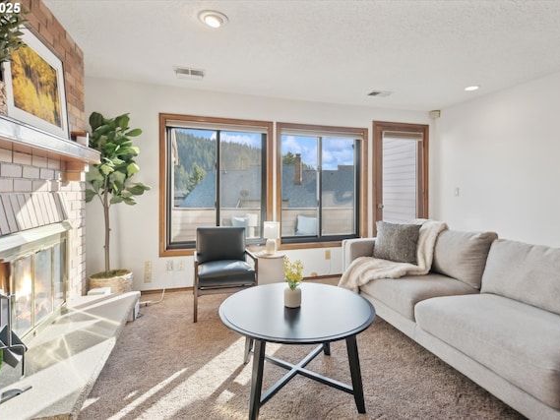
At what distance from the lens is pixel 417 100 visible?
4.24 metres

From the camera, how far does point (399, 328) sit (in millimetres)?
2417

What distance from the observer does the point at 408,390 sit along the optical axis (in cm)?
185

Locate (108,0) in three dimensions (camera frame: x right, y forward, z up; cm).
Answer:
(-113, 213, 138)

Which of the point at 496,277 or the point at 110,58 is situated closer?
the point at 496,277

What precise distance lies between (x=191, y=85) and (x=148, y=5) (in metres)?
1.54

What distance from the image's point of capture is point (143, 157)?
3.68m

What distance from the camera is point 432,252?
2.82 meters

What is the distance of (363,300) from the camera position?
206 cm

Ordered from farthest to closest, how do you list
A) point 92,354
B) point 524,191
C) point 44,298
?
1. point 524,191
2. point 44,298
3. point 92,354

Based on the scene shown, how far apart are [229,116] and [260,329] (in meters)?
2.97

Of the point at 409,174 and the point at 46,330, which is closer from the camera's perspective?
the point at 46,330

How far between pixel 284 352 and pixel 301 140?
2.90 meters

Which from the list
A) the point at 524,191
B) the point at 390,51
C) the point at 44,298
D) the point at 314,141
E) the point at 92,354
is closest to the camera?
the point at 92,354

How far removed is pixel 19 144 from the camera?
1651mm

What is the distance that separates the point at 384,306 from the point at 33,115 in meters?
2.82

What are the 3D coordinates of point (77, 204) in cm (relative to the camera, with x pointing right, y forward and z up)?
(-181, 290, 5)

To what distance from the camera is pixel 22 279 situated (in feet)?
6.14

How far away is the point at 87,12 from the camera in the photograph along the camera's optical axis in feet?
7.48

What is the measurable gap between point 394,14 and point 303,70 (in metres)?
1.16

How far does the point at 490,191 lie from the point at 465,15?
2448 mm

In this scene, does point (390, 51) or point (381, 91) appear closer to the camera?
point (390, 51)

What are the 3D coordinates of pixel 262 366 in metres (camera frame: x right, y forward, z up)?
(-0.09, 1.62, -0.79)
